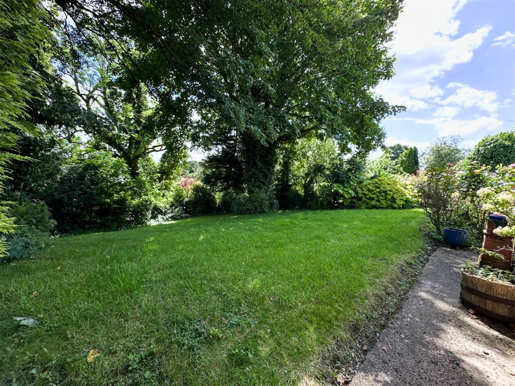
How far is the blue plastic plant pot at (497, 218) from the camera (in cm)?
323.1
